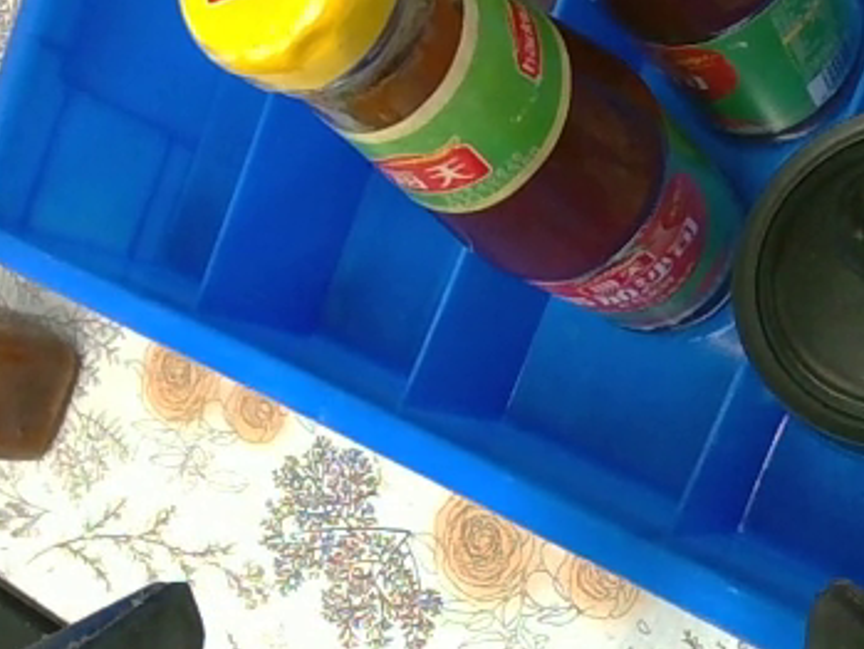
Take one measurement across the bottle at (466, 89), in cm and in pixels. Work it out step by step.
Actual size ≈ 3.8 cm
Edge pixels: (398, 185), (529, 4)
Size in the image = √((529 - 398)² + (185 - 4)²) = 223 px
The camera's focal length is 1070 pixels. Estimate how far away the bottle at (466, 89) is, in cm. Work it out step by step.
Depth = focal length × actual size / size in the image = 1070 × 3.8 / 223 = 18.2 cm
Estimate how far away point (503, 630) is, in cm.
34.4
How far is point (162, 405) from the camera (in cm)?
41.5
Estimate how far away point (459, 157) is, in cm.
18.4
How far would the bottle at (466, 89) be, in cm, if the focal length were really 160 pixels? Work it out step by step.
Depth = focal length × actual size / size in the image = 160 × 3.8 / 223 = 2.7 cm
